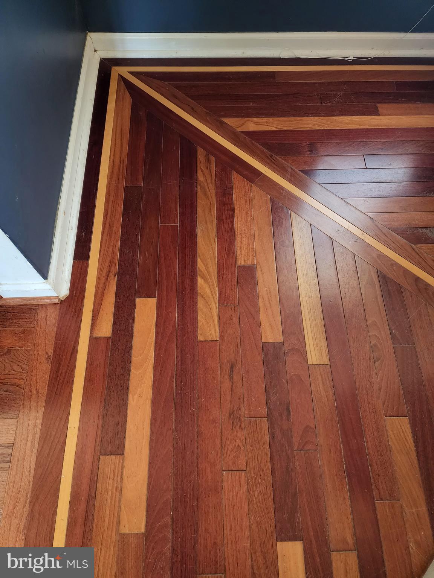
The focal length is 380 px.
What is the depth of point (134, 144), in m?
1.296
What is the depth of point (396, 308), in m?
1.071
